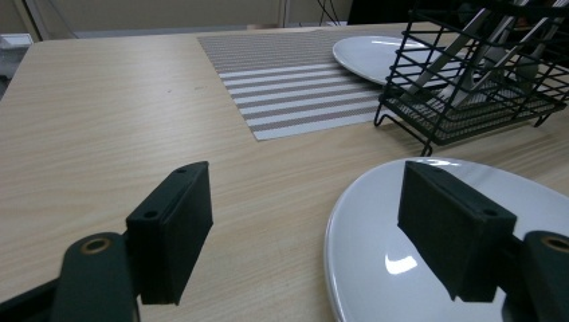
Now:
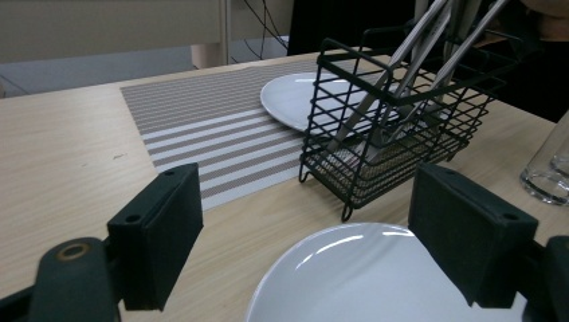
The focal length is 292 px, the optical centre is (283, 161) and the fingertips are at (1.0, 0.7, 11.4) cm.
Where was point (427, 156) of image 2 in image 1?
[517, 112]
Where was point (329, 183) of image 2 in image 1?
[412, 120]
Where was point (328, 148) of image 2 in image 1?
[410, 92]
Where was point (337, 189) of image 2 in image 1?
[421, 126]
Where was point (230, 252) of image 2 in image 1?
[307, 172]
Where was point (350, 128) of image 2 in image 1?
[435, 72]
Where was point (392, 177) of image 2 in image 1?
[478, 126]
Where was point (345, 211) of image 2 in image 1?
[426, 149]
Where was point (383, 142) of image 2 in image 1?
[474, 85]
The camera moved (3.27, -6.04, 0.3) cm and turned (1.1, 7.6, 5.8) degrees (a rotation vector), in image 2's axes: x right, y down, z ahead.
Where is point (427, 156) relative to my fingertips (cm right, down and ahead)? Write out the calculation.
Match in image 1: (517, 112)
Lens distortion: small
With the camera's turn undone = (517, 112) rotated by (-1.1, -7.6, -5.8) degrees = (453, 102)
Shift in y = 102 − 156 = -54 px
Pixels from centre = 102 − 161 = -59 px
Depth = (focal length × move down − pixels from centre × move ahead) / shift = (292 × (-6.04) − (-59) × 0.3) / (-54) = (-1763.68 − (-17.7)) / (-54) = -1745.98 / (-54) = 32.3 cm
Right of the camera = (x − centre x) × depth / focal length = (427 − 283) × 32.3 / 292 = 15.9 cm
Down from the camera = (y − centre y) × depth / focal length = (156 − 161) × 32.3 / 292 = -0.6 cm
From the fingertips = (right, down, depth) − fingertips = (15.9, -0.6, 32.3) − (1.0, 0.7, 11.4) = (14.9, -1.3, 20.9) cm
Between the fingers? no
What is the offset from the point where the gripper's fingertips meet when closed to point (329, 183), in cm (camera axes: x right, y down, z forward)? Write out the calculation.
Match in image 1: (412, 120)
Lens distortion: small
With the camera's turn undone = (412, 120) rotated by (-1.1, -7.6, -5.8) degrees = (364, 117)
Shift in y = 117 − 183 = -66 px
Pixels from centre = 117 − 161 = -44 px
Depth = (focal length × move down − pixels from centre × move ahead) / shift = (292 × (-6.04) − (-44) × 0.3) / (-66) = (-1763.68 − (-13.2)) / (-66) = -1750.48 / (-66) = 26.5 cm
Right of the camera = (x − centre x) × depth / focal length = (329 − 283) × 26.5 / 292 = 4.2 cm
Down from the camera = (y − centre y) × depth / focal length = (183 − 161) × 26.5 / 292 = 2.0 cm
From the fingertips = (right, down, depth) − fingertips = (4.2, 2.0, 26.5) − (1.0, 0.7, 11.4) = (3.2, 1.3, 15.1) cm
Between the fingers? no
